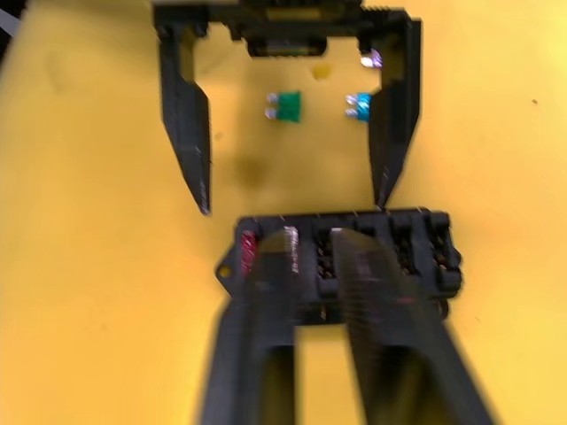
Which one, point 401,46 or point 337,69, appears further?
point 337,69

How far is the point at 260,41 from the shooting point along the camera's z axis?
15.2 cm

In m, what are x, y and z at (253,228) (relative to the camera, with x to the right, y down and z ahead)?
(-0.012, 0.007, 0.148)

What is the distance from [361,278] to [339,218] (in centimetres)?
7.6

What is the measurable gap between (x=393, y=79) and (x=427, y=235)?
6.6cm

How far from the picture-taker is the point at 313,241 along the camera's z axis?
0.471 feet

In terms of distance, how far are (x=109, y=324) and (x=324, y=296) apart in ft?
0.320

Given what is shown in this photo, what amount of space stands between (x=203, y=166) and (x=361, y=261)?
0.085 m

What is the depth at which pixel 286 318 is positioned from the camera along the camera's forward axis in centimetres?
6.4

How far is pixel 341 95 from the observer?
0.646 ft

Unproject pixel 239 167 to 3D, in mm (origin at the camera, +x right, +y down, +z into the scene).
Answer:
(-22, -23, 181)

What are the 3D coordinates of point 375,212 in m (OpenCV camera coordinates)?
(0.041, 0.000, 0.150)

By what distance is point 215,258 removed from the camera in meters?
0.165

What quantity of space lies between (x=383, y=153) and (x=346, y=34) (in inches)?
2.09

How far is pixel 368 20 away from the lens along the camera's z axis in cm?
13.7

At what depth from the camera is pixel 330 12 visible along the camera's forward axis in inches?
5.06

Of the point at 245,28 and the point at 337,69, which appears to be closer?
the point at 245,28

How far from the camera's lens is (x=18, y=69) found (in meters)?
0.197

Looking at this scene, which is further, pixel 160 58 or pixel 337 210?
pixel 337 210

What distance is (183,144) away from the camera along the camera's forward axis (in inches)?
5.38

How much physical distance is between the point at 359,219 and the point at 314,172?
0.047m
